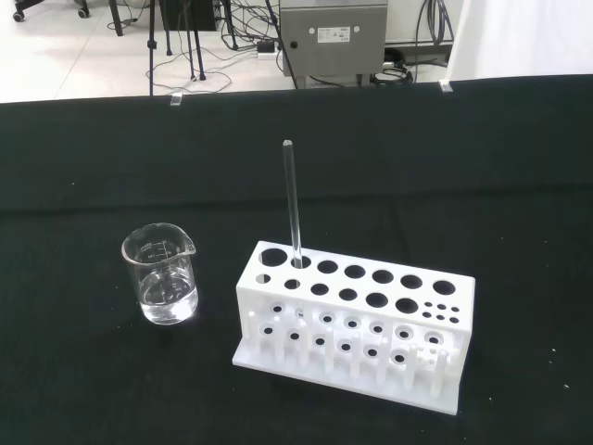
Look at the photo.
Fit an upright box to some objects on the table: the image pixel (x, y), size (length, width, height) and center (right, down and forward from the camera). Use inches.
1. white test tube rack: [398, 333]; [8.9, 4.2, 3.5]; [2.2, 4.0, 22.9] in
2. glass beaker: [157, 256]; [2.7, 2.7, 3.9]; [-5.8, 2.3, 24.9] in

